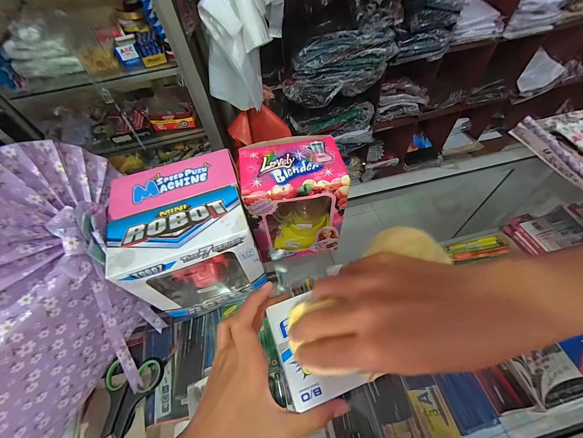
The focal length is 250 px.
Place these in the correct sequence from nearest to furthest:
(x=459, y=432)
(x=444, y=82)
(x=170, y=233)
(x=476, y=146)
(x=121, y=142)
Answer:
(x=170, y=233)
(x=459, y=432)
(x=121, y=142)
(x=444, y=82)
(x=476, y=146)

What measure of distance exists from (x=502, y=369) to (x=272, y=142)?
0.54 metres

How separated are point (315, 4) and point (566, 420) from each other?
4.033 ft

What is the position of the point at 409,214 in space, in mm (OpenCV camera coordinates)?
(888, -33, 1874)

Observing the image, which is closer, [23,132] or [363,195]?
[363,195]

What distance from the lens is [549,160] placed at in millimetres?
418

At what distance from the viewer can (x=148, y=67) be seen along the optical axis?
73.6 centimetres

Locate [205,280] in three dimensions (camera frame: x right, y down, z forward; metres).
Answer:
(-0.089, 0.064, 0.258)

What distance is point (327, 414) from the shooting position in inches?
8.10

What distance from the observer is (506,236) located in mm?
571

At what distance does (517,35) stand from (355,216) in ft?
3.62

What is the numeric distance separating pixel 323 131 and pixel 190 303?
3.196 ft

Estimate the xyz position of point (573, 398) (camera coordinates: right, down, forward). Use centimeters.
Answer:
(43.4, 27.5, 38.4)

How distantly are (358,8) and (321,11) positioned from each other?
160mm

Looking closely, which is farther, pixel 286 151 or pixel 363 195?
pixel 363 195

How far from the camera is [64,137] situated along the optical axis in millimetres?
933

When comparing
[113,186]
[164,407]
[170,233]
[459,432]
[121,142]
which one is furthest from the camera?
[121,142]

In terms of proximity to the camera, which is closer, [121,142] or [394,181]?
[394,181]

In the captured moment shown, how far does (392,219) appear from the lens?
192.8cm

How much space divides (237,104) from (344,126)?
498 mm

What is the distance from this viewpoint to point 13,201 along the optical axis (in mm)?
198

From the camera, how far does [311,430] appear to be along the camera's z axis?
0.20m

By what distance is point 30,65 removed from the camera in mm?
719
